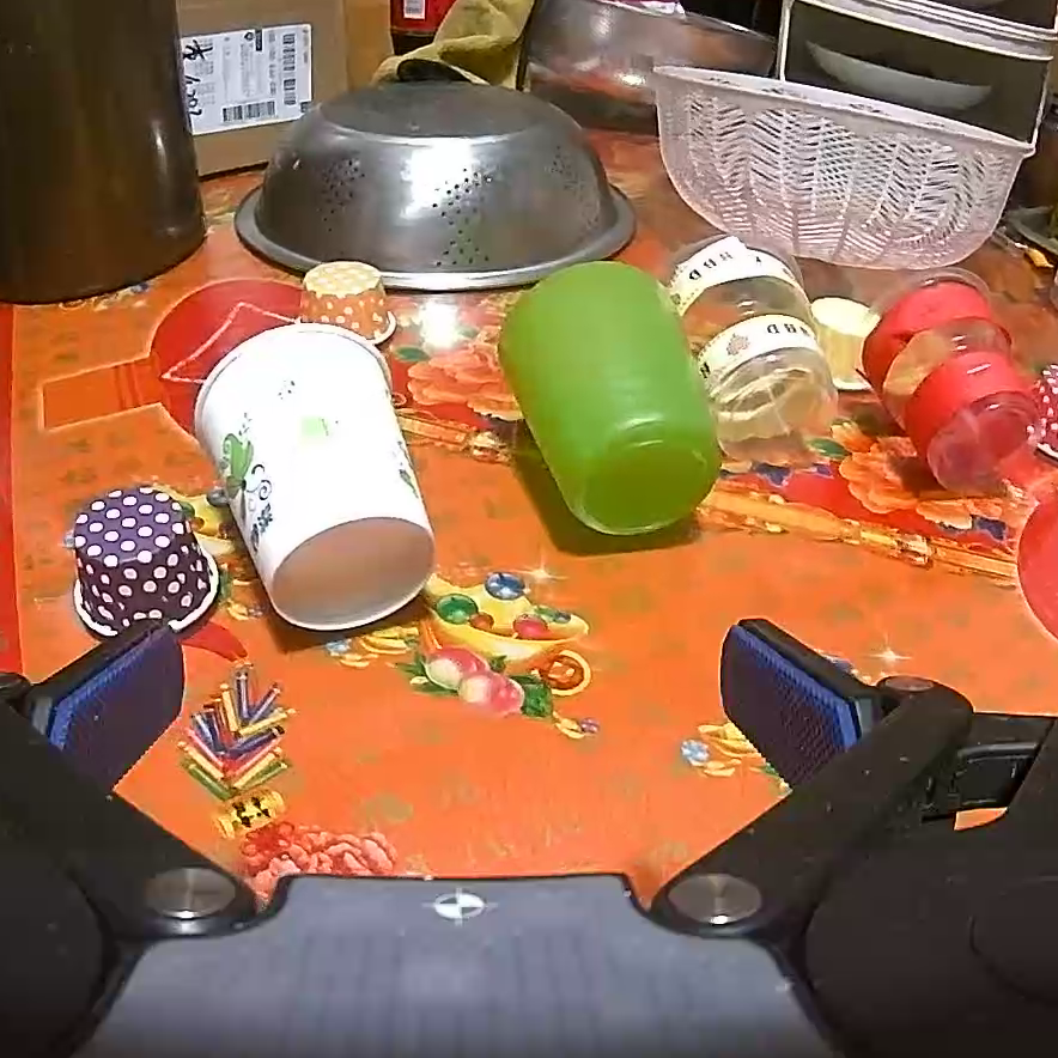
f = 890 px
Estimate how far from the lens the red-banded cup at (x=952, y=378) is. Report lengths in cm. 31.9 cm
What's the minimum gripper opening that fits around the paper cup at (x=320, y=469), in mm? 59 mm
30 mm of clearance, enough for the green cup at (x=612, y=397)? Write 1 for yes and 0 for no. 0
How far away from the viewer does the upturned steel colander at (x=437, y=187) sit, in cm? 48.5 cm
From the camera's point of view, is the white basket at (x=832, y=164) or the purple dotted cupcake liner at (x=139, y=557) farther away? the white basket
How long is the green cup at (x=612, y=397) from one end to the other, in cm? 10.5 cm
